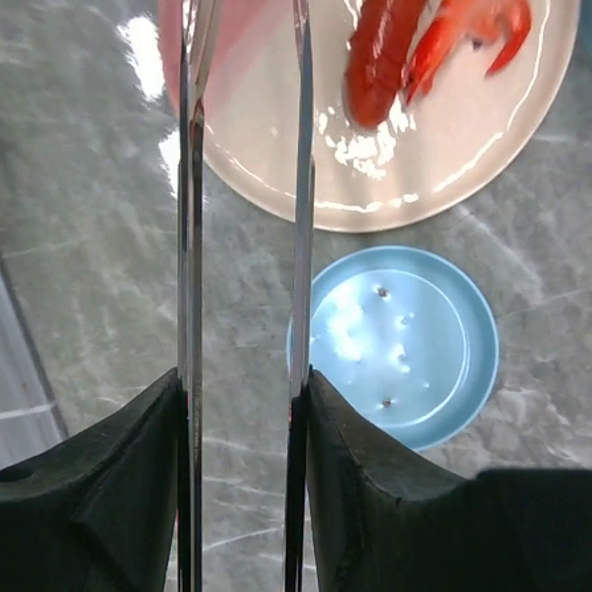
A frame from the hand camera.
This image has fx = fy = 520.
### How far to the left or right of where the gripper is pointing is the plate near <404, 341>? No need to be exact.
For the plate near <404, 341>: 9 cm to the right.

